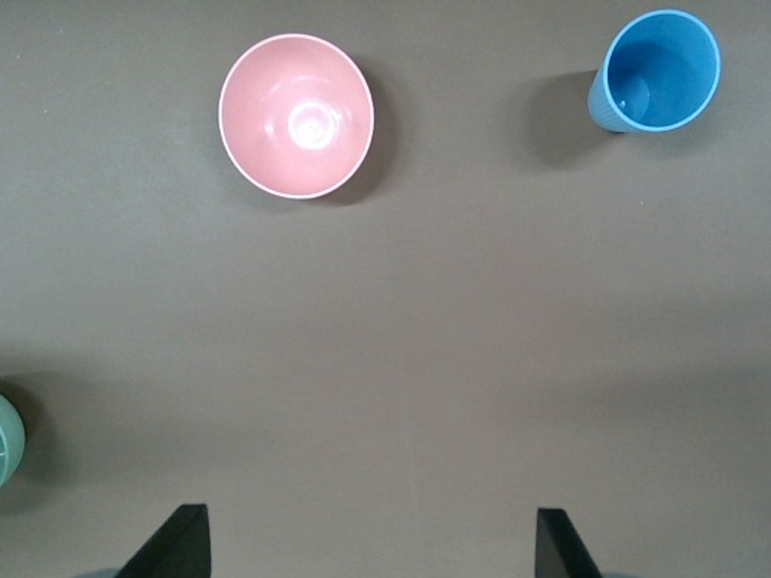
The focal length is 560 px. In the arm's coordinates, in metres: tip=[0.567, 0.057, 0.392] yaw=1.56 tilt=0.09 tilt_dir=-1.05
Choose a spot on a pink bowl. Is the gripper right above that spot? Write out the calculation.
Pink bowl: pixel (297, 116)
Going straight down, the gripper lands at: (432, 313)
Gap right in the image ≈ -0.123 m
Gap up in the image ≈ 0.189 m
Image right, in the arm's axes = (cos(yaw), sin(yaw)) = (cos(1.56), sin(1.56)) = (0.011, 1.000)
Image up, in the arm's axes = (-sin(yaw), cos(yaw)) = (-1.000, 0.011)
Move = gap right * image right + gap up * image up = -0.123 * (0.011, 1.000) + 0.189 * (-1.000, 0.011) = (-0.190, -0.121) m
Target = tip + move = (0.567, 0.057) + (-0.190, -0.121) = (0.377, -0.064) m
Distance to move = sqrt((-0.190)^2 + (-0.121)^2) = 0.225 m
Lined up (within 0.02 m)? 0.225 >= 0.02, so no
